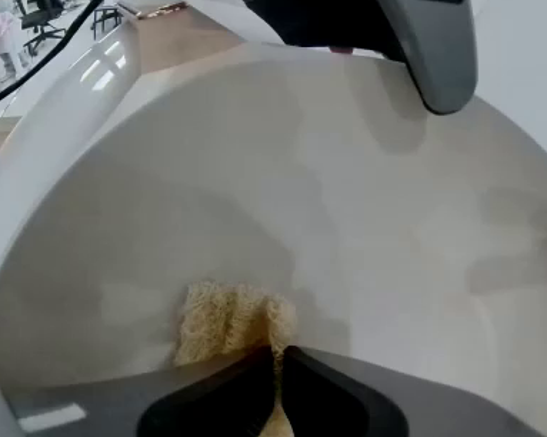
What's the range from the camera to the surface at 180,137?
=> 104 millimetres
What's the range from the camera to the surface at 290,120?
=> 109 millimetres
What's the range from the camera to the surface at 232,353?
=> 106 millimetres
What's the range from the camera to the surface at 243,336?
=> 108 millimetres
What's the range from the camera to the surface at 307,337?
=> 107 millimetres
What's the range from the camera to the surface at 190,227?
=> 107 millimetres
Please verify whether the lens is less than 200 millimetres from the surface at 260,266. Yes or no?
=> yes
